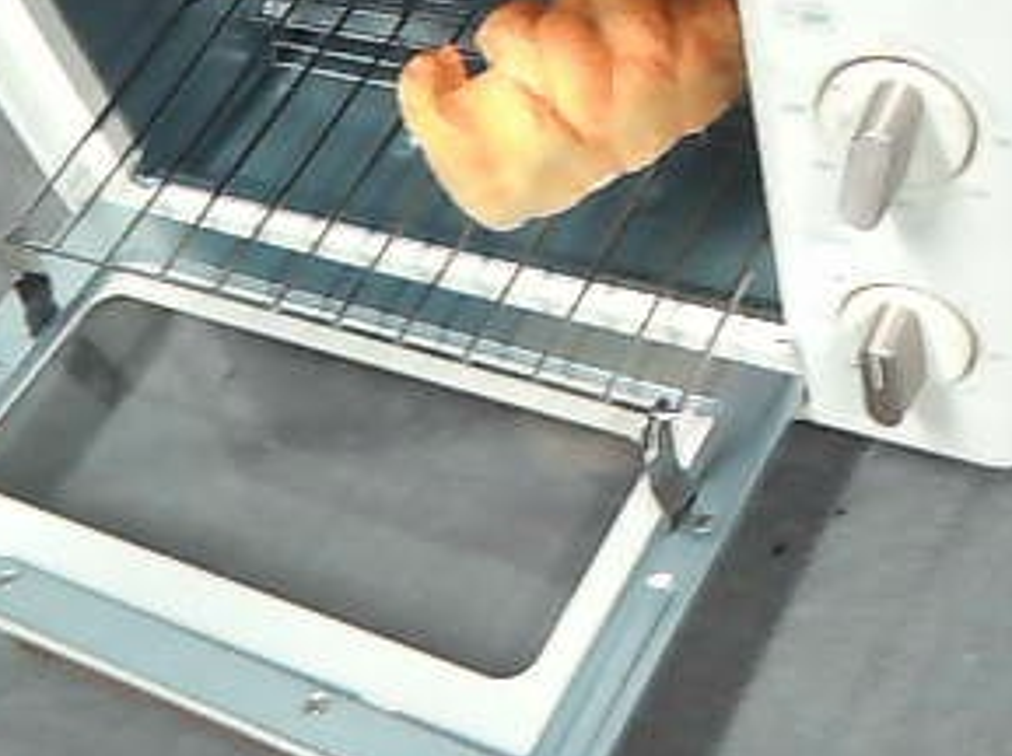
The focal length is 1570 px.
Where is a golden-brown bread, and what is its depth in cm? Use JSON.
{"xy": [611, 68], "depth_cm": 44.8}
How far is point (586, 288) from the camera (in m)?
0.495
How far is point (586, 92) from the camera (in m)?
0.446
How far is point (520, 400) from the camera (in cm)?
52.0
